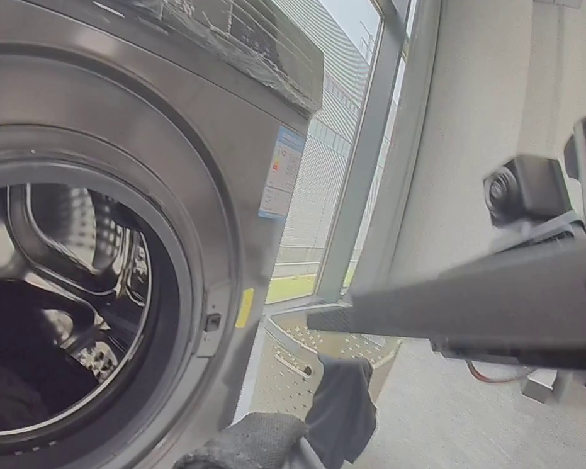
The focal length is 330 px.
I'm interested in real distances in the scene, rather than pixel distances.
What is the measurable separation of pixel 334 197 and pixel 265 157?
1.67 meters

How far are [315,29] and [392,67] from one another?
2.814 ft

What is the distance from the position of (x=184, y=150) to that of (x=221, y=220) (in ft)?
0.30

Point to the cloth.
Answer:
[216, 460]

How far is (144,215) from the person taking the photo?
259mm

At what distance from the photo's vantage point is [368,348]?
0.93m

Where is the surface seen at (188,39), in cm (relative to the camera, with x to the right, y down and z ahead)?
(-8.1, -15.9, 23.7)

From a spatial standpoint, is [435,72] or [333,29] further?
[435,72]

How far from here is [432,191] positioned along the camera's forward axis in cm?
230.1

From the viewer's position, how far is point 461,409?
3.892 feet

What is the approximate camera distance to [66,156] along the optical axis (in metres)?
0.19

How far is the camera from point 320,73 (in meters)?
0.41

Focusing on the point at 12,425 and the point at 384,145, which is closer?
the point at 12,425

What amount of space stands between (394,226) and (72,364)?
212.1 centimetres

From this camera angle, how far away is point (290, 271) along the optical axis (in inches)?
70.67

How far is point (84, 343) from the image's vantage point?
49.2 centimetres

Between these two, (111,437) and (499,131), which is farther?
(499,131)

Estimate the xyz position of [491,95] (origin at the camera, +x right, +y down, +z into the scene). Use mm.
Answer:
(1403, -983, 2064)
